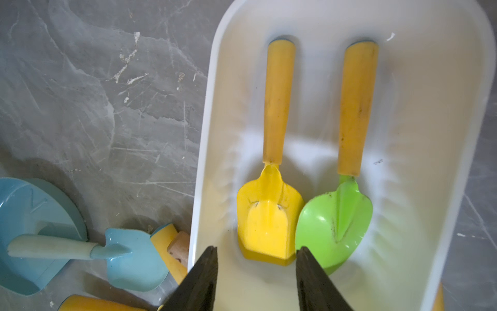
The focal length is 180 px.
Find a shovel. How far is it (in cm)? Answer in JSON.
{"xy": [270, 203], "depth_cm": 15.8}
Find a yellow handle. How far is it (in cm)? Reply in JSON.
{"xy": [361, 53], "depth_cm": 14.0}
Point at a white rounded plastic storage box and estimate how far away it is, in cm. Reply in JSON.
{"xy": [433, 37], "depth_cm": 11.1}
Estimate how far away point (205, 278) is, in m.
0.075
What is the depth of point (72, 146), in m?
0.229
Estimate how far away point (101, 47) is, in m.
0.211
